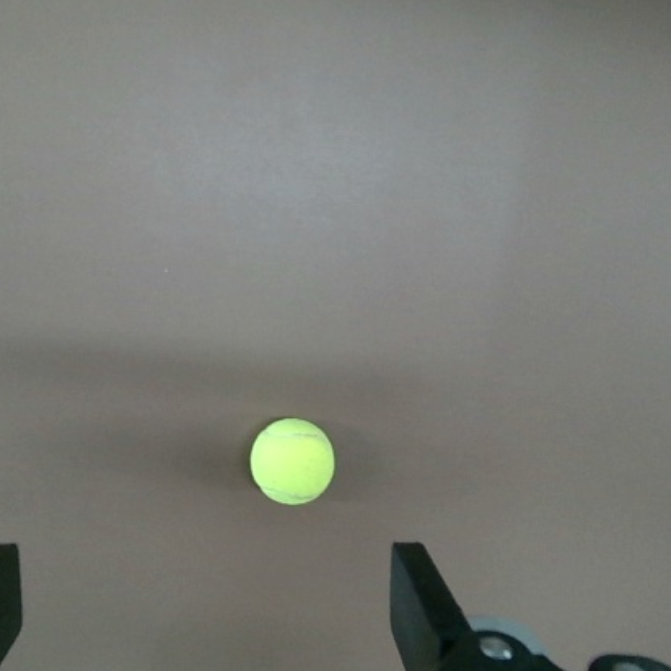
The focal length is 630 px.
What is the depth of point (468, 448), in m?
0.516
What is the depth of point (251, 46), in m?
0.477
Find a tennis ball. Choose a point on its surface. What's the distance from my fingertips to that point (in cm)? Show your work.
Where the fingertips would meet: pixel (208, 556), depth ≈ 16.4 cm
Tennis ball: pixel (292, 461), depth ≈ 47.2 cm
Forward = object depth - fingertip depth = 47.2 - 16.4 = 30.8 cm
Right of the fingertips ≈ 4.4 cm
Down from the fingertips ≈ 4.5 cm
Straight-line distance = √(forward² + right² + down²) = √(30.8² + 4.4² + 4.5²) = 31.4 cm
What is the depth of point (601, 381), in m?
0.509
